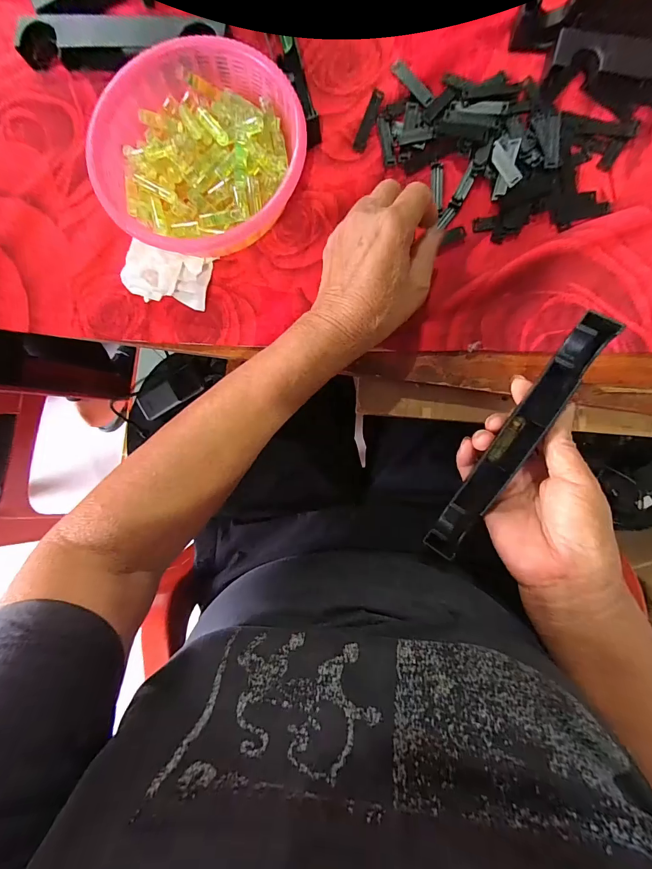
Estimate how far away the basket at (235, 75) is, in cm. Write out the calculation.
Endpoints: (195, 36), (197, 257)
Real span ≈ 18.8 cm
Span in pixels = √((197 - 195)² + (257 - 36)²) = 221 px
Focal length ≈ 370 px
Distance from the camera = focal length · real span / span in pixels = 370 · 18.8 / 221 = 31.5 cm
